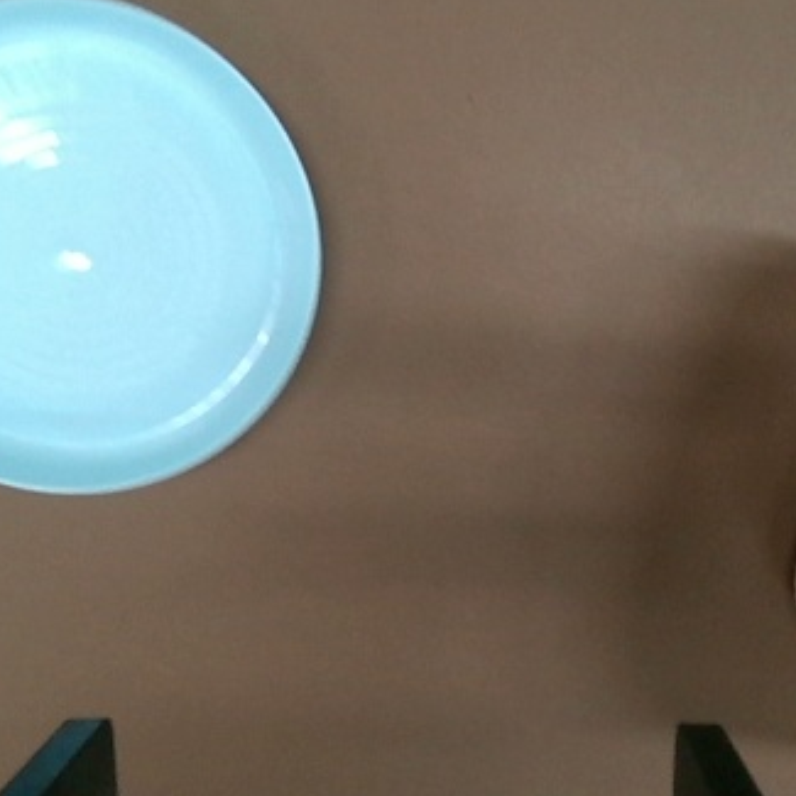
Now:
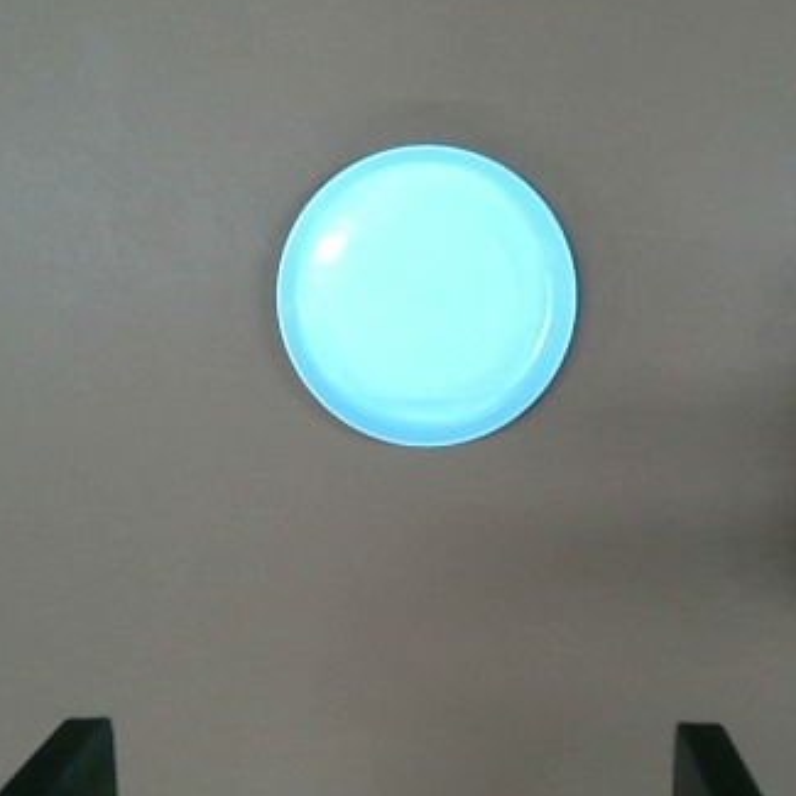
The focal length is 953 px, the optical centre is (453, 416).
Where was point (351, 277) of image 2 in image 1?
out of view
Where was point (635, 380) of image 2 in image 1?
[401, 404]
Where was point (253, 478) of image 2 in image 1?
out of view
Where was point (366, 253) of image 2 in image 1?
out of view
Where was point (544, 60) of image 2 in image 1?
out of view
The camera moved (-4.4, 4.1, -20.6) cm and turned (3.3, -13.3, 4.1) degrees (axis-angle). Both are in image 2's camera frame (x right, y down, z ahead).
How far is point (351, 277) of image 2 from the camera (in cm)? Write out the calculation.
In image 1: out of view, so can't triangulate
Depth by eye ≈ 59.7 cm
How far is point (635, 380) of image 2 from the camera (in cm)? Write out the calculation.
In image 1: (401, 404)
Lens distortion: small
Without the rotation = (401, 404) rotated by (-3.3, 13.3, -4.1) degrees = (625, 455)
Shift in y = 455 - 380 = 75 px
Pixels from centre = 455 - 416 = 39 px
Depth = (focal length × move down - pixels from centre × move ahead) / shift = (953 × 4.1 - 39 × (-20.6)) / 75 = (3907.3 - (-803.4)) / 75 = 4710.7 / 75 = 62.8 cm
